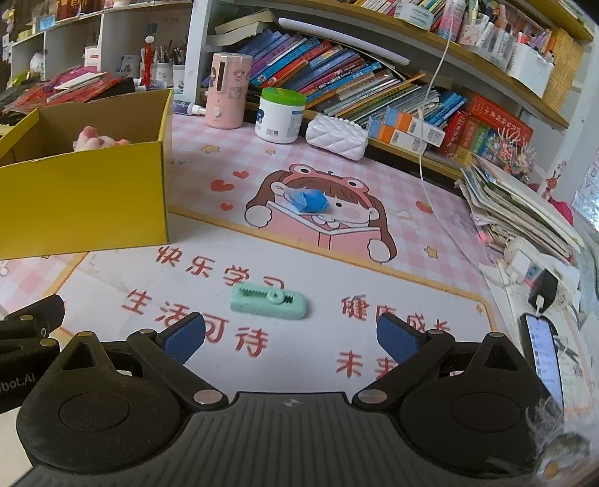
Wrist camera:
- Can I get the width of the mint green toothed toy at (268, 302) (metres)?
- About 0.027 m.
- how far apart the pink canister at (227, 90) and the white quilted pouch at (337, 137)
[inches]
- About 9.4 in.
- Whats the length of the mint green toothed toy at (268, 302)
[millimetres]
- About 68 mm.
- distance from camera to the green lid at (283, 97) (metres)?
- About 0.462 m.
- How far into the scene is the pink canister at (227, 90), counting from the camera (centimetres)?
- About 48.0 cm.
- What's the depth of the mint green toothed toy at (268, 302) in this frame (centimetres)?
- About 23.9 cm.
